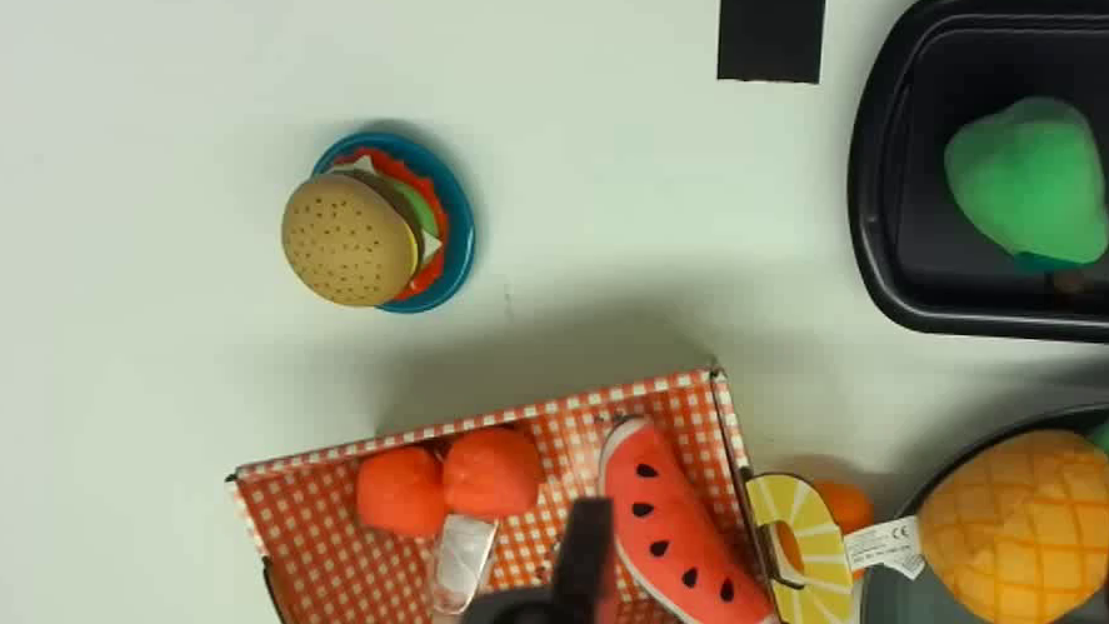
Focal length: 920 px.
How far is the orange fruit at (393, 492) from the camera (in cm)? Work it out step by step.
Actual size ≈ 4.8 cm
Edge pixels: (356, 492), (441, 492)
Apparent size = 441 - 356 = 85 px
Depth = focal length · actual size / apparent size = 920 · 4.8 / 85 = 52.0 cm
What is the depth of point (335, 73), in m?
0.484
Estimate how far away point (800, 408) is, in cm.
50.1
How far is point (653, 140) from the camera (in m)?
0.466
